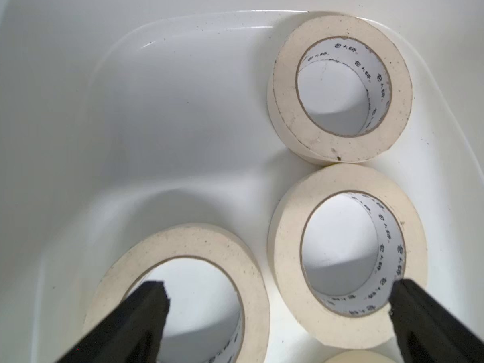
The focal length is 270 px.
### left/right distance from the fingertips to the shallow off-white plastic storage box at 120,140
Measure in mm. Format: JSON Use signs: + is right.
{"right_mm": -127}

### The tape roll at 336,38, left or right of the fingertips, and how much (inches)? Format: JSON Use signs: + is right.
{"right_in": 2}

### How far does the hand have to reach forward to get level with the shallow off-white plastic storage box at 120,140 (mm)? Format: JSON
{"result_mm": 133}

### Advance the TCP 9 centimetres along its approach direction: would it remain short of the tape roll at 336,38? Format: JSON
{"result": true}

